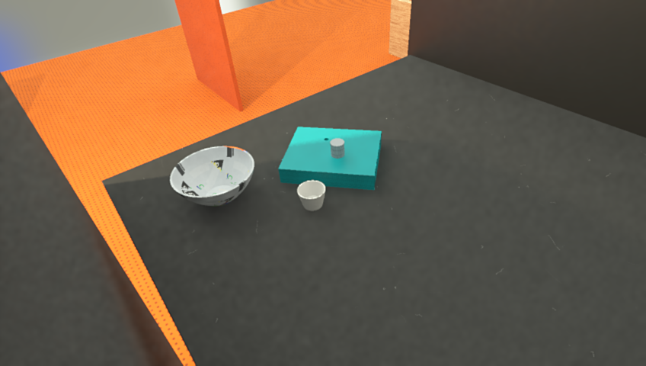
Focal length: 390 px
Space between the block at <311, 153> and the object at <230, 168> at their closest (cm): 6
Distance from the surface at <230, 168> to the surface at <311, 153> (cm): 18
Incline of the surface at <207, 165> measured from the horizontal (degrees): 54
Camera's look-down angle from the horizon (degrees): 39
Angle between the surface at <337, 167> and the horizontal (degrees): 0
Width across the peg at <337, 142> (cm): 3
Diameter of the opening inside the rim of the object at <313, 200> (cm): 5
